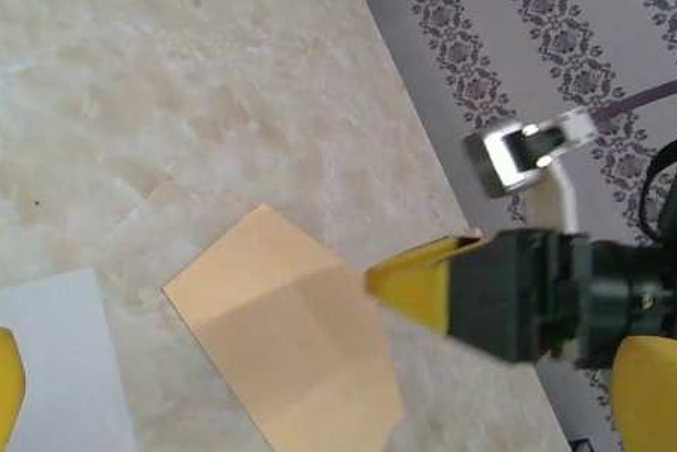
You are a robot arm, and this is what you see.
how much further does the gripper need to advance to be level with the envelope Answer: approx. 28.5 centimetres
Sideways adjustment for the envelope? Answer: left by 2.7 centimetres
